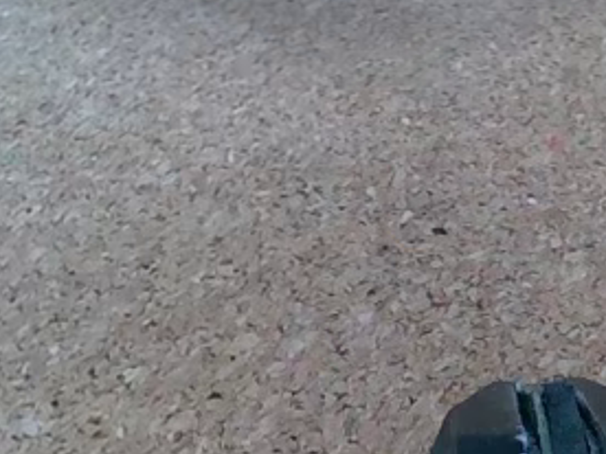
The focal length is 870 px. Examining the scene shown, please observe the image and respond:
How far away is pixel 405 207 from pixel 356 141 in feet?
0.065

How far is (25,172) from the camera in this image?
159mm

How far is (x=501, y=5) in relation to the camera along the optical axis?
0.597ft

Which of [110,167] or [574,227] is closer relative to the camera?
[574,227]

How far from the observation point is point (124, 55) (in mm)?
184

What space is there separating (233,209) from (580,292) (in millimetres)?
57

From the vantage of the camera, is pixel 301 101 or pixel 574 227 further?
pixel 301 101

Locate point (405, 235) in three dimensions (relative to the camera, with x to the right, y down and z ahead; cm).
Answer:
(1.6, 0.1, 13.3)

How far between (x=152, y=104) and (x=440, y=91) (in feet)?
0.172

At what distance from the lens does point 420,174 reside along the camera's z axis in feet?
0.472

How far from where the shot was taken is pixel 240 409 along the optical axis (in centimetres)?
11.3

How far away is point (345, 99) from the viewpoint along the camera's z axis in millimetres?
163

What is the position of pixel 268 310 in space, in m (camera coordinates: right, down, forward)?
(-0.005, 0.012, 0.125)

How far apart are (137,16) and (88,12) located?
11 millimetres

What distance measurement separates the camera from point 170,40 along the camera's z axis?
0.612 feet

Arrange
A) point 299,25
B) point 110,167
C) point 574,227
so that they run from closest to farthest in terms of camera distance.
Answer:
point 574,227 < point 110,167 < point 299,25

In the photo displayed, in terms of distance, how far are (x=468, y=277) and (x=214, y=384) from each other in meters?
0.039

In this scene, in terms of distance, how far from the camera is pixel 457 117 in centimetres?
15.5

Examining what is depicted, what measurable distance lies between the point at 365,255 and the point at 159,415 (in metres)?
0.038

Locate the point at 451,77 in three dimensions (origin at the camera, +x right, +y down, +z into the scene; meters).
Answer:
(0.028, -0.028, 0.164)

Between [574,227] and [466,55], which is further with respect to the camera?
[466,55]

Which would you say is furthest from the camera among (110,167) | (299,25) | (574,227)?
(299,25)

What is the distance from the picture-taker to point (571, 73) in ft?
0.527
